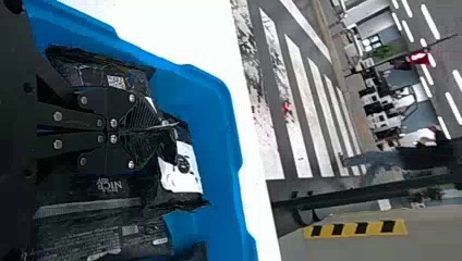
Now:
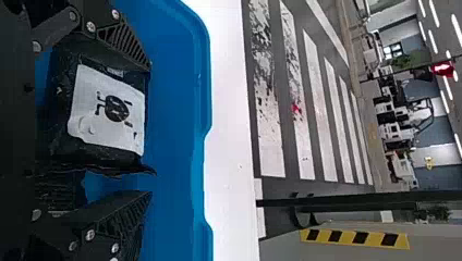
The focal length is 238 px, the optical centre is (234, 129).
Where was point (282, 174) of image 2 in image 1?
[281, 176]
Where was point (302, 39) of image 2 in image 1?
[285, 43]
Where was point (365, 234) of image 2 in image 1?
[365, 224]
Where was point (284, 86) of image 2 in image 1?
[274, 91]
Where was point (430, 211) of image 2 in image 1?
[425, 193]
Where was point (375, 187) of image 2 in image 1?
[370, 177]
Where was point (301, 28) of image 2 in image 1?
[282, 33]
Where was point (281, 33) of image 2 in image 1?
[265, 40]
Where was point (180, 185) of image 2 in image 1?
[226, 210]
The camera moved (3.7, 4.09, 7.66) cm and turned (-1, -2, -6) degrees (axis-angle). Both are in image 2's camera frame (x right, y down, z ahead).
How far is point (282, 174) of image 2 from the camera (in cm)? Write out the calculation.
Same point in image 1: (281, 176)
Lens distortion: small
Without the rotation = (281, 176) rotated by (1, 2, 6) degrees = (285, 177)
Parallax in x = 285 − 282 = 3 px, too small to triangulate
Depth by eye ≈ 205.3 cm
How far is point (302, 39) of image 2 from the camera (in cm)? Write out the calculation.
Same point in image 1: (285, 43)
Lens distortion: small
Without the rotation = (285, 43) rotated by (1, 2, 6) degrees = (303, 44)
Parallax in y = 44 − 39 = 5 px, too small to triangulate
Depth by eye ≈ 329.5 cm
